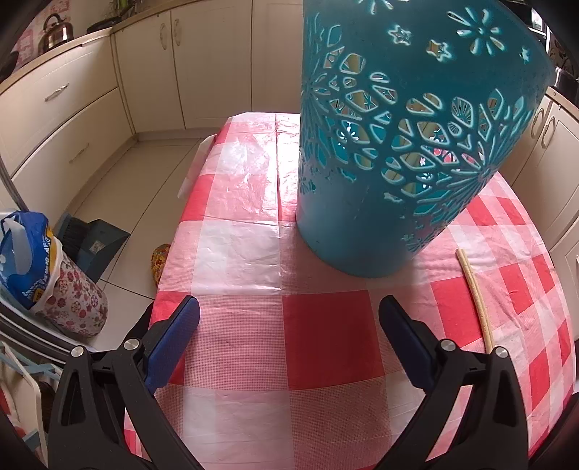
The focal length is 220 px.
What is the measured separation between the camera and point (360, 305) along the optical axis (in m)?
0.129

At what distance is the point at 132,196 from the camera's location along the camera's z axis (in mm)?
785

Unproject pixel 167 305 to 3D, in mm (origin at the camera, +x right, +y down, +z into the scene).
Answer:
(-73, 43, 117)

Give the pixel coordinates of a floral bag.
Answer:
(72, 300)

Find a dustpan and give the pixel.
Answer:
[93, 246]

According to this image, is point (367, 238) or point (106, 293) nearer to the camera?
point (367, 238)

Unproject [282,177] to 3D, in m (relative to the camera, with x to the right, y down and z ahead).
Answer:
(-0.005, -0.052, 0.198)

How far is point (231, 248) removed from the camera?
14.7 cm

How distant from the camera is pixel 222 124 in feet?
3.192

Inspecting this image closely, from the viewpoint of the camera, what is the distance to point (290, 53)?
26.25 inches

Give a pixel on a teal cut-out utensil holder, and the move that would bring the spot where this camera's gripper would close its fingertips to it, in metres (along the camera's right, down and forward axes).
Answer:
[398,145], offset (0.038, -0.065, -0.066)

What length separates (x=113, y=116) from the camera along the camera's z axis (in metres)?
0.785

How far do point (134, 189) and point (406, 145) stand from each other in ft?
3.453

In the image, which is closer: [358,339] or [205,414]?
[205,414]

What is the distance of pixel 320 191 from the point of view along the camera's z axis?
108 millimetres

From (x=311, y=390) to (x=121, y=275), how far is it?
729mm

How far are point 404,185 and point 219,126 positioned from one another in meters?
1.117

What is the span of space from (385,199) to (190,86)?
3.626ft

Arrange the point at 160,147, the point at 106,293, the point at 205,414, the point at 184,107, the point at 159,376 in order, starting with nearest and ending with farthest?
1. the point at 159,376
2. the point at 205,414
3. the point at 106,293
4. the point at 184,107
5. the point at 160,147

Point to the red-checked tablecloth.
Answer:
[253, 344]

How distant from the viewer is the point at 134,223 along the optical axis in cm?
69.5
